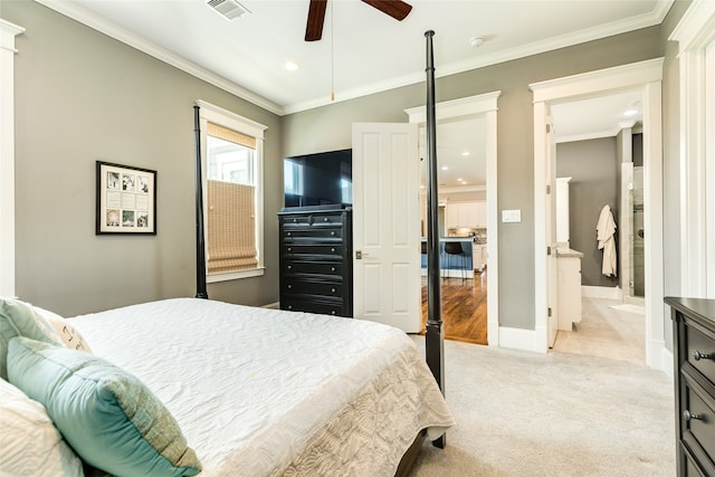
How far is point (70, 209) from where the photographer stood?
230cm

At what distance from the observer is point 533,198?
2883mm

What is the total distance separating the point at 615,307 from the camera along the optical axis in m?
4.43

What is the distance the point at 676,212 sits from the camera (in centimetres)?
225

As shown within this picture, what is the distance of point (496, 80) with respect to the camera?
9.93 ft

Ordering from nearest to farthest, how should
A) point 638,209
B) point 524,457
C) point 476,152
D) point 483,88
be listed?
point 524,457 < point 483,88 < point 638,209 < point 476,152

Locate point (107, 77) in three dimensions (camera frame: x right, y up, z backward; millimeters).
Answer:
(-2014, 1298, -2521)

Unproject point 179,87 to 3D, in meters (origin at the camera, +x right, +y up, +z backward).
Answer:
(-1.74, 1.47, -3.05)

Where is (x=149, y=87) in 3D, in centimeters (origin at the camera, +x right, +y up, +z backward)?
(-186, 135, -280)

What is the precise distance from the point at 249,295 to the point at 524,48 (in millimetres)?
3838

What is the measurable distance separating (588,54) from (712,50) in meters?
0.94

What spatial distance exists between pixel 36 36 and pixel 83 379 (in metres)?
2.87

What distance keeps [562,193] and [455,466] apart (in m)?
5.28

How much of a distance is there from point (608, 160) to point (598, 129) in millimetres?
610

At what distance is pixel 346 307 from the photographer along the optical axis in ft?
10.6

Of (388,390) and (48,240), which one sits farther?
(48,240)

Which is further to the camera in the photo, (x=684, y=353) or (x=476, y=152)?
(x=476, y=152)

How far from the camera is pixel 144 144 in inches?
109

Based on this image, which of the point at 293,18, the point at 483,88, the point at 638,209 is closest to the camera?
the point at 293,18

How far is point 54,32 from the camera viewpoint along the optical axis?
2236mm

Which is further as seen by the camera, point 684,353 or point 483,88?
point 483,88

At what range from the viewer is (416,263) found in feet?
10.8

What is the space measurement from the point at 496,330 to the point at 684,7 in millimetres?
2715
